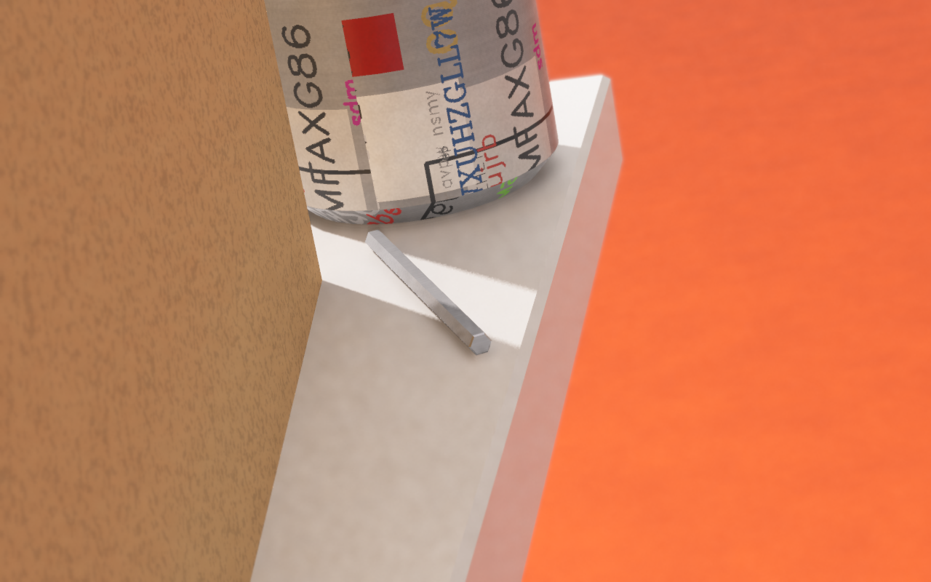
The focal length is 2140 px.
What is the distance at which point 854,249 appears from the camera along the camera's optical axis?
2.213 metres

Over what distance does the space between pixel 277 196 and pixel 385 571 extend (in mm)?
124

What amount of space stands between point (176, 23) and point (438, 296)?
4.56 inches

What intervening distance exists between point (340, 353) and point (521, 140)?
0.102 meters

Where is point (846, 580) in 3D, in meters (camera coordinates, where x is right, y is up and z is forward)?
(0.283, -0.215, 1.586)

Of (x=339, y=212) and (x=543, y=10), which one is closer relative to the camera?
(x=339, y=212)

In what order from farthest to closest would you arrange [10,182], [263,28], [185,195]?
[263,28]
[185,195]
[10,182]

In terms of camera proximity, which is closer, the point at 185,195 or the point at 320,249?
the point at 185,195

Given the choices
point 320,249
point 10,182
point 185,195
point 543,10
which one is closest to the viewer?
point 10,182

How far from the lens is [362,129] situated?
0.534 metres

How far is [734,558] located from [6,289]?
4.689 ft

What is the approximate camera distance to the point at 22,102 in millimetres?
277

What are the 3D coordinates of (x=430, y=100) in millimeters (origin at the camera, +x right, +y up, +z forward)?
(-9, 47, 531)

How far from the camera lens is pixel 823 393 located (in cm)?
189.8

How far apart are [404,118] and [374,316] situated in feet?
0.214

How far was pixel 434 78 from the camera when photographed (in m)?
0.530

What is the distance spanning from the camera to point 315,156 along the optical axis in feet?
1.787

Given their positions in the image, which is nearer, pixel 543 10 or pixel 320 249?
pixel 320 249

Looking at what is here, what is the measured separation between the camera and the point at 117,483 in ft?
0.971

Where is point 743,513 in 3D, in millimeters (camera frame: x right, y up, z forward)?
(223, -178, 1712)

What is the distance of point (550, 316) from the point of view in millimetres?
489

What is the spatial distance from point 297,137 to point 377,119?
2.6 centimetres

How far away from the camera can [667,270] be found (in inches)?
88.50
